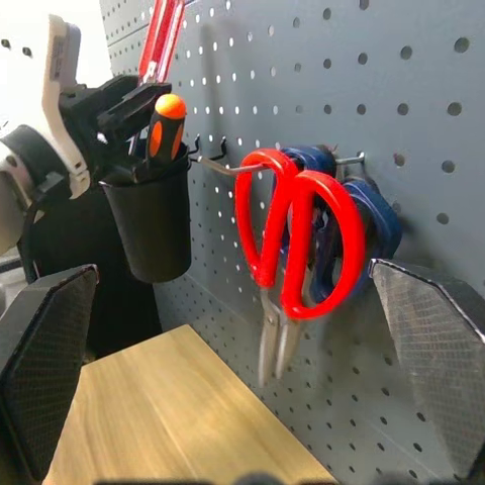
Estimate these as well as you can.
If the black plastic cup rolls and bumps the red scissors, does the red scissors get pushed right or left as the camera sees it?
[a] right [b] left
[a]
Looking through the camera, which side of the black plastic cup does the red scissors not sit on, left or right?
[a] right [b] left
[b]
Suppose one were moved onto the camera's line of sight to the other, both keeping their distances. Which of the red scissors or the black plastic cup would be blocked?
[a] the red scissors [b] the black plastic cup
[b]
